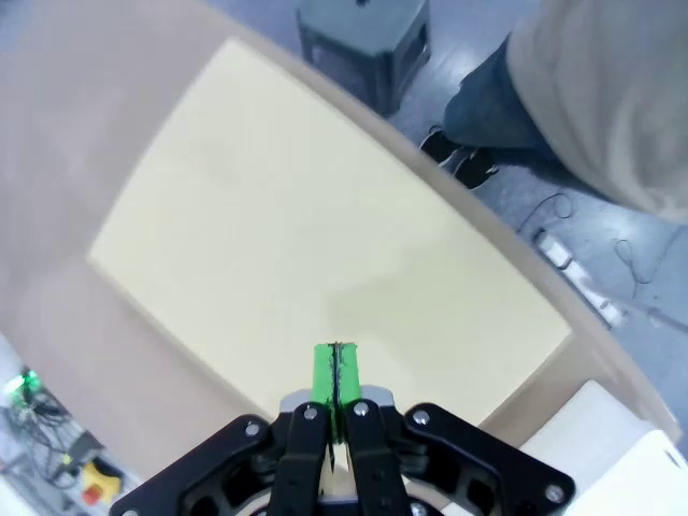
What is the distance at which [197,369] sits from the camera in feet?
1.384

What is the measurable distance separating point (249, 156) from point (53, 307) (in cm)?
41.3

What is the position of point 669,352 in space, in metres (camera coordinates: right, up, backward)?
(1.441, -0.381, -1.263)

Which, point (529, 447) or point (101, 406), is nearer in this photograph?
point (529, 447)

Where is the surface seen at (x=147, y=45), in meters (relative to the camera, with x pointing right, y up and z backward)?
(-0.224, 0.251, -0.352)

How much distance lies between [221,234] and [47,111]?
37.9 cm

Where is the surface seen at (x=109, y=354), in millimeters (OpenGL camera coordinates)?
(-307, -115, -434)

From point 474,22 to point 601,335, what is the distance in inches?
46.71

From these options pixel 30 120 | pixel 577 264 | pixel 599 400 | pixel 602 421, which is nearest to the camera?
pixel 602 421

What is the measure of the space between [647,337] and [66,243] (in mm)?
1869

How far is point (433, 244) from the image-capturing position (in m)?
0.242

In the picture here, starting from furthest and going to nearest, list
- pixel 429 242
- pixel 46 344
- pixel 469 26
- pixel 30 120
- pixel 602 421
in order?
pixel 469 26 → pixel 46 344 → pixel 30 120 → pixel 602 421 → pixel 429 242

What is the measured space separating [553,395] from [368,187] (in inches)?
13.27

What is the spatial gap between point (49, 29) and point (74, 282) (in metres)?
0.363

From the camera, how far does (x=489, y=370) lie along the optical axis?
0.256 meters

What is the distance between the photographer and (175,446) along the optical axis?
0.451 m

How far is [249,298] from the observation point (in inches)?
10.41

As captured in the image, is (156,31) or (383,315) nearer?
(383,315)

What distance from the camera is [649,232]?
1188 millimetres

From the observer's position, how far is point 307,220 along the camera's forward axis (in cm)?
24.7

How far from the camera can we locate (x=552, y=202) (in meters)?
1.214

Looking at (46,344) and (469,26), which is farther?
(469,26)

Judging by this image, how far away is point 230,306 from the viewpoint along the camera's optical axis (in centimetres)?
26.8
